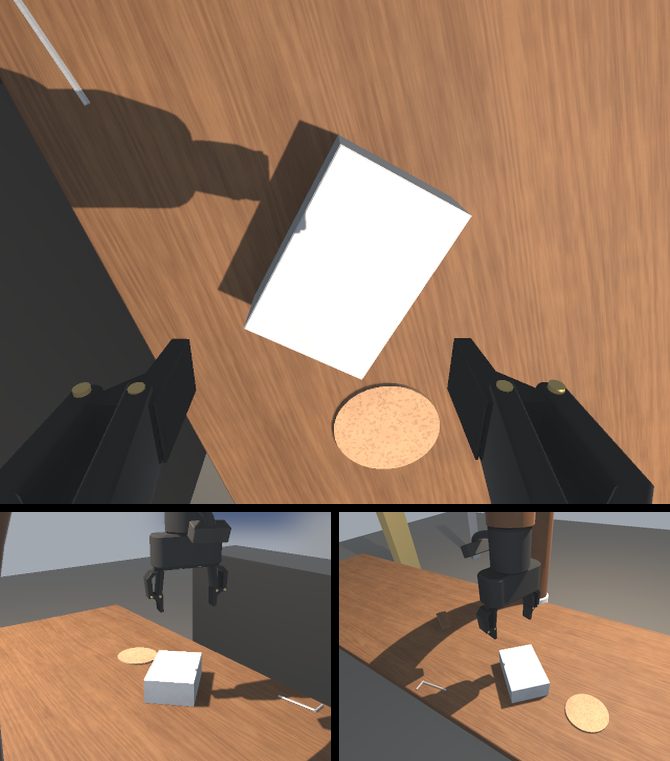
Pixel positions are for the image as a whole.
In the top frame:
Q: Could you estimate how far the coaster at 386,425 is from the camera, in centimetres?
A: about 37.3 cm
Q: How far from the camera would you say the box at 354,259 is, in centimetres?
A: about 26.8 cm
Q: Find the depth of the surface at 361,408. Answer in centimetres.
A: about 36.5 cm
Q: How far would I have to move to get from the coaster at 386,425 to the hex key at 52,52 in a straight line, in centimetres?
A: about 36.7 cm
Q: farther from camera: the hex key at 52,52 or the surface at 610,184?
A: the surface at 610,184
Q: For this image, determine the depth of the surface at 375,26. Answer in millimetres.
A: about 263 mm
